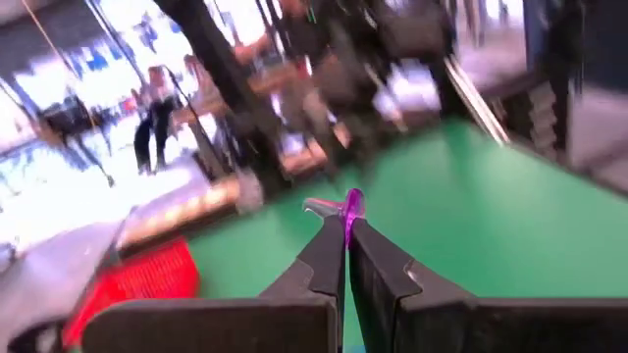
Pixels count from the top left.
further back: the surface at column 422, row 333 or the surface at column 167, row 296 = The surface at column 167, row 296.
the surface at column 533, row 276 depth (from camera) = 31 centimetres.
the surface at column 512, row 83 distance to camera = 57 centimetres.
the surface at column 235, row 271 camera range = 46 centimetres.
